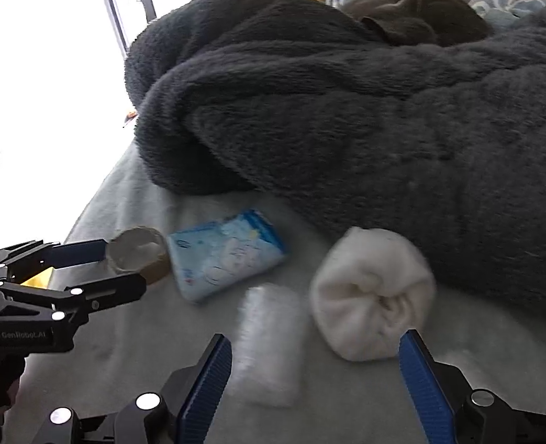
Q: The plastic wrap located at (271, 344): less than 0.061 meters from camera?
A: No.
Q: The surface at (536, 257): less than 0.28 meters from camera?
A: Yes.
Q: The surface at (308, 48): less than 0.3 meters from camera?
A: Yes.
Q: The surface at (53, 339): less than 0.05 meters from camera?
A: No.
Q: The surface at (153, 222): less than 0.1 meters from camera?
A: No.
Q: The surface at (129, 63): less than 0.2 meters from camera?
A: No.
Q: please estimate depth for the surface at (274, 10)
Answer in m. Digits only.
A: 0.260
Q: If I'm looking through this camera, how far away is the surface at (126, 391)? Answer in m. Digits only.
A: 0.157
